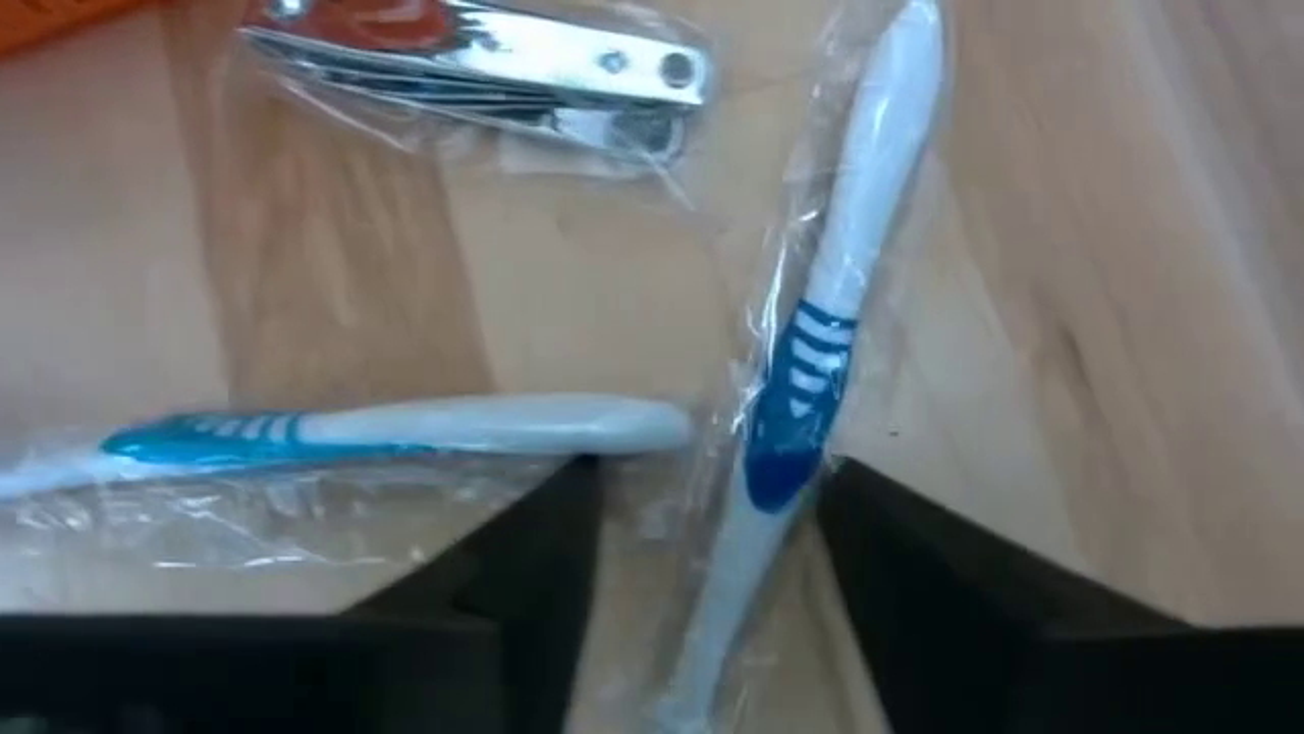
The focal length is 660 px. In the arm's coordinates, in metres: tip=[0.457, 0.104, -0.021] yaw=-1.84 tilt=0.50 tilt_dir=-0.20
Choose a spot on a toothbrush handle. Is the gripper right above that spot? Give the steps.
Toothbrush handle: pixel (758, 480)
Where the gripper would land: (715, 481)
Offset right in the image ≈ 0.005 m
Offset up in the image ≈ 0.001 m
Image right, in the arm's axes = (cos(yaw), sin(yaw)) = (cos(-1.84), sin(-1.84)) = (-0.266, -0.964)
Image up, in the arm's axes = (-sin(yaw), cos(yaw)) = (0.964, -0.266)
Move = offset right * image right + offset up * image up = 0.005 * (-0.266, -0.964) + 0.001 * (0.964, -0.266) = (0.000, -0.005) m
Goal = tip + move = (0.457, 0.104) + (0.000, -0.005) = (0.457, 0.099) m
Length of the move = sqrt(0.000^2 + (-0.005)^2) = 0.005 m
Lined up (within 0.02 m)? 0.005 < 0.02, so yes
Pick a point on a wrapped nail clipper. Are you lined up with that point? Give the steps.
Wrapped nail clipper: pixel (510, 74)
Where the gripper would land: (715, 481)
Offset right in the image ≈ -0.030 m
Offset up in the image ≈ 0.059 m
Image right, in the arm's axes = (cos(yaw), sin(yaw)) = (cos(-1.84), sin(-1.84)) = (-0.266, -0.964)
Image up, in the arm's axes = (-sin(yaw), cos(yaw)) = (0.964, -0.266)
Move = offset right * image right + offset up * image up = -0.030 * (-0.266, -0.964) + 0.059 * (0.964, -0.266) = (0.065, 0.013) m
Goal = tip + move = (0.457, 0.104) + (0.065, 0.013) = (0.522, 0.117) m
Length of the move = sqrt(0.065^2 + 0.013^2) = 0.066 m
Lined up (within 0.02 m)? 0.066 >= 0.02, so no
